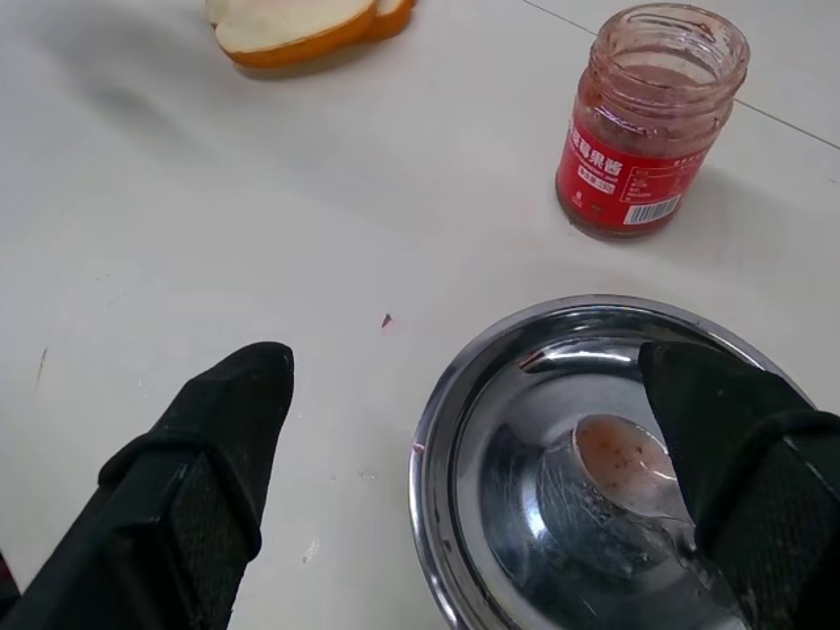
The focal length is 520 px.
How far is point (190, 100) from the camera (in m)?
0.317
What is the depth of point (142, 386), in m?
0.227
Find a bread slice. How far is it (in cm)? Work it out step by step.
Pixel: (264, 33)
Edge pixels: (215, 34), (364, 34)
Apparent size = 364 - 215 = 149 px
Actual size: about 9.4 cm
Depth = focal length * actual size / apparent size = 520 * 9.4 / 149 = 32.8 cm
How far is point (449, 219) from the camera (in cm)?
26.3
